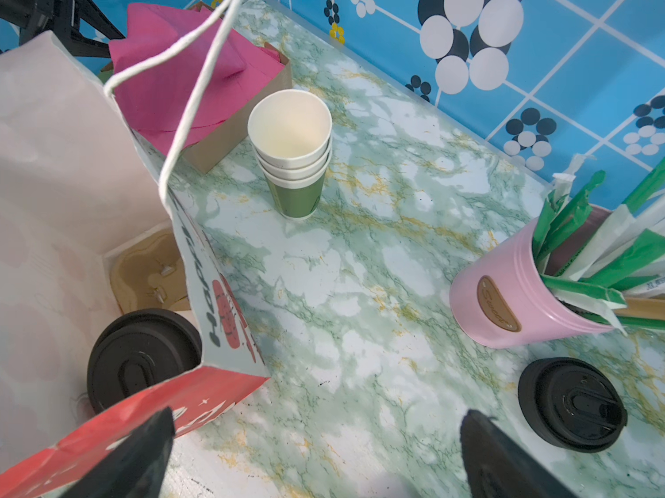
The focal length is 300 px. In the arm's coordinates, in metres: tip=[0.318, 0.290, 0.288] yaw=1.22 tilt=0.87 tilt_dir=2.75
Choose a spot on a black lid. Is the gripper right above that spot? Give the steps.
Black lid: pixel (570, 402)
Spot straight below the gripper: (298, 405)
Error right in the image ≈ 0.287 m
Error up in the image ≈ 0.005 m
Image right, in the arm's axes = (cos(yaw), sin(yaw)) = (cos(1.22), sin(1.22)) = (0.344, 0.939)
Image up, in the arm's axes = (-sin(yaw), cos(yaw)) = (-0.939, 0.344)
Move = error right * image right + error up * image up = 0.287 * (0.344, 0.939) + 0.005 * (-0.939, 0.344) = (0.094, 0.271) m
New position = tip + move = (0.318, 0.290) + (0.094, 0.271) = (0.412, 0.561) m
Length of the move = sqrt(0.094^2 + 0.271^2) = 0.287 m
Lined up (within 0.02 m)? 0.287 >= 0.02, so no
